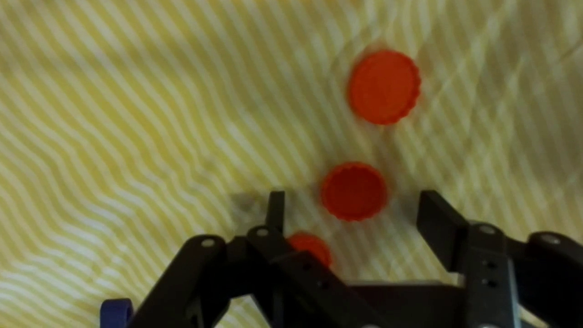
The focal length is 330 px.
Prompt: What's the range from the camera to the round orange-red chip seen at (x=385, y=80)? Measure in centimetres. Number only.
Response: 13.9

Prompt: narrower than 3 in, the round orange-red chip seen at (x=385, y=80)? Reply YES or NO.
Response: YES

